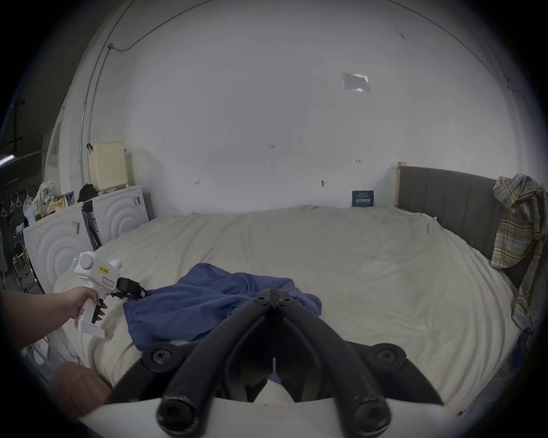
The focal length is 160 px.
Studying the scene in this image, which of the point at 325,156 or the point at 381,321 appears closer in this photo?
the point at 381,321

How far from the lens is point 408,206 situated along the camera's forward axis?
2.651 ft

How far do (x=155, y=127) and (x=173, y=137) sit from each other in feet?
0.974

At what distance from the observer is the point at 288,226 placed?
782mm

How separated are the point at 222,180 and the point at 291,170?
21.01 inches

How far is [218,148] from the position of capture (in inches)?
44.11

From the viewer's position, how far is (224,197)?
1232mm

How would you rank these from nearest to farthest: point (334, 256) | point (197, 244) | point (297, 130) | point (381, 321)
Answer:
point (381, 321) → point (334, 256) → point (197, 244) → point (297, 130)

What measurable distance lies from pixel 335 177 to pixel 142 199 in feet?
5.525

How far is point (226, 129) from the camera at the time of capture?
1.065 m

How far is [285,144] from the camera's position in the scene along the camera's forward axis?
1.058 m

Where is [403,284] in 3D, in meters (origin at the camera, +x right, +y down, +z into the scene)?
(0.345, 0.173, 0.318)

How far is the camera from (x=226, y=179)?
1186mm

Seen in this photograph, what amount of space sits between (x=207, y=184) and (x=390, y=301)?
132.4 cm

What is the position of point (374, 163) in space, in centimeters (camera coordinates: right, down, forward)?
(74.2, -41.0, 100.1)

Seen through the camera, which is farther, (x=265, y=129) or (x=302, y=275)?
(x=265, y=129)

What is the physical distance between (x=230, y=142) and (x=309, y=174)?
2.062 ft

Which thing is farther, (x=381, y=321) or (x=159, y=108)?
(x=159, y=108)

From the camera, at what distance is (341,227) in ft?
2.346

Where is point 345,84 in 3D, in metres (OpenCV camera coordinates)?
(0.530, -0.996, 0.844)

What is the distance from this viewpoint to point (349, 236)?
0.612m

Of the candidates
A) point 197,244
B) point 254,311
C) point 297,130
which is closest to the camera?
point 254,311

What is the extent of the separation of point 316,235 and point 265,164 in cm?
68.5
